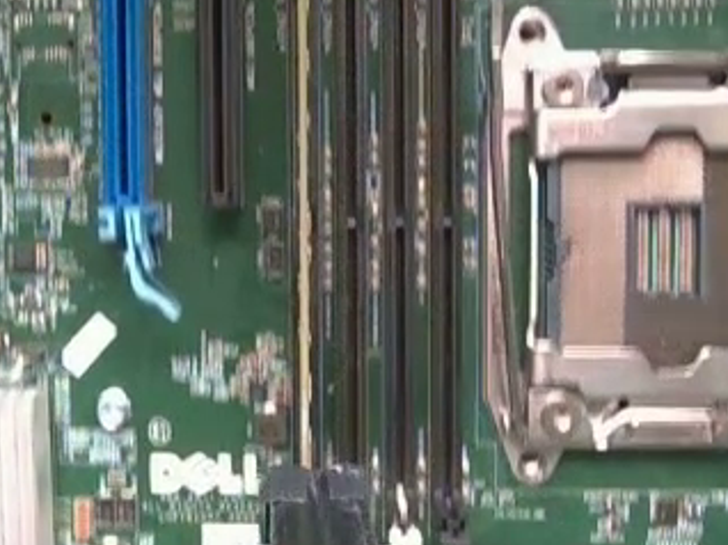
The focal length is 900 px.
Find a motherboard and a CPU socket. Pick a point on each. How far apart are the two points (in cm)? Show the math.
Motherboard: pixel (310, 33), depth: about 19.7 cm
CPU socket: pixel (667, 207), depth: about 19.3 cm
Offset across the image: about 8.5 cm
Depth offset = 19.7 - 19.3 = 0.4 cm
Straight-line distance = sqrt(offset across the image^2 + depth offset^2) = sqrt(8.5^2 + 0.4^2) = 8.5 cm
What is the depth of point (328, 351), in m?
0.198
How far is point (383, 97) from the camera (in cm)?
19.6
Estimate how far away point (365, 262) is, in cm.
19.7
